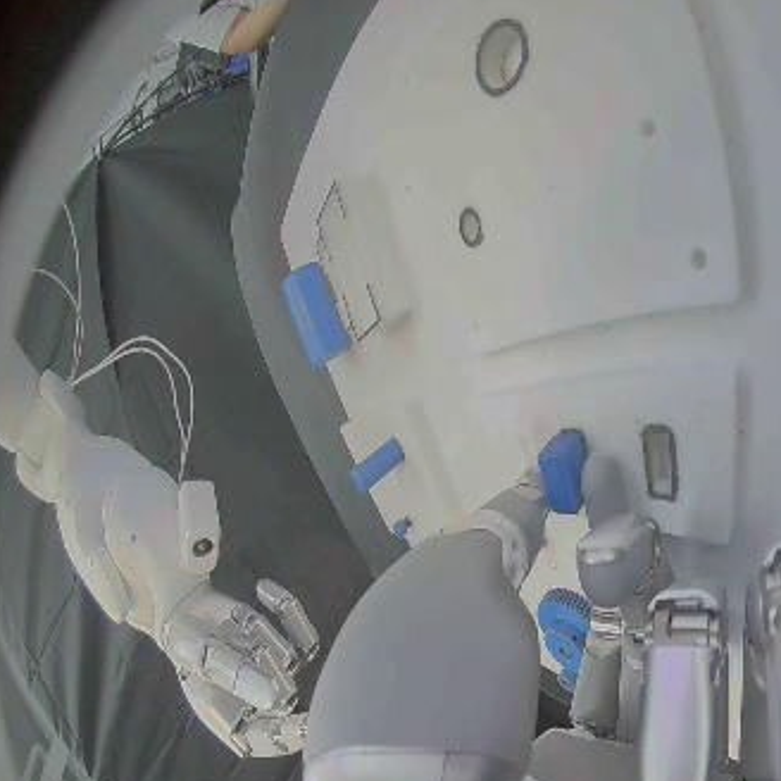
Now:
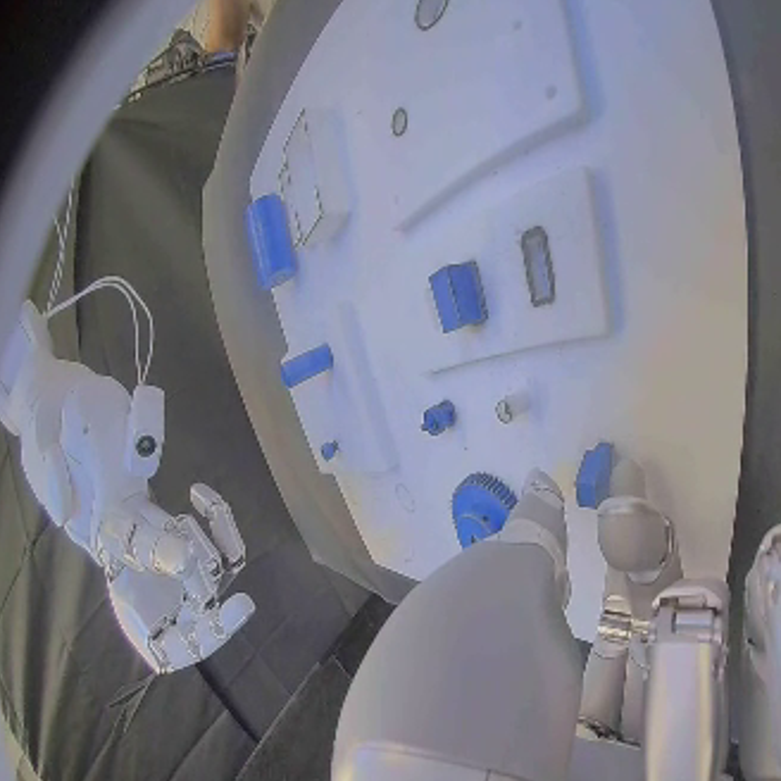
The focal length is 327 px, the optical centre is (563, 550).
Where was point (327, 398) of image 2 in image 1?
[399, 485]
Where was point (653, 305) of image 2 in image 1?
[772, 520]
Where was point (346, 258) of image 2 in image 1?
[411, 355]
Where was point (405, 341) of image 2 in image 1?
[491, 464]
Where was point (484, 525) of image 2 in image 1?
[575, 641]
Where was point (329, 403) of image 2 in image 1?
[402, 488]
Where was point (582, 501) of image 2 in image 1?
hidden
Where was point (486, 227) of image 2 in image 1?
[595, 394]
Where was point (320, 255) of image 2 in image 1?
[378, 340]
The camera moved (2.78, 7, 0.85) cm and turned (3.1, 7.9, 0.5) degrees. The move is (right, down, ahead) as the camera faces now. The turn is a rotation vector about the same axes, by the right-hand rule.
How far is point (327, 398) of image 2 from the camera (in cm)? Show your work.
Match in image 1: (399, 485)
Lens distortion: too large to triangulate
Depth ≈ 22.0 cm
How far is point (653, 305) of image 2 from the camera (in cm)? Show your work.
Match in image 1: (772, 520)
Lens distortion: too large to triangulate
Depth ≈ 10.7 cm
